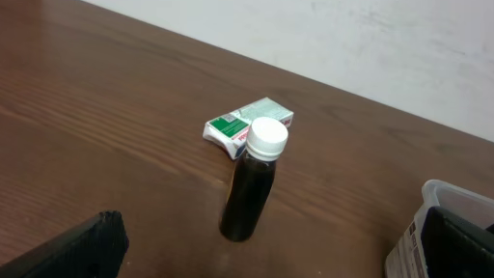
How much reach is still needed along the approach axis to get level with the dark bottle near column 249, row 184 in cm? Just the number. 12.3
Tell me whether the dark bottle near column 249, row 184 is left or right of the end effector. left
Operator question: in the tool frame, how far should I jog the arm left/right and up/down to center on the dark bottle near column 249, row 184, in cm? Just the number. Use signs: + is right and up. -1.3, -8.4
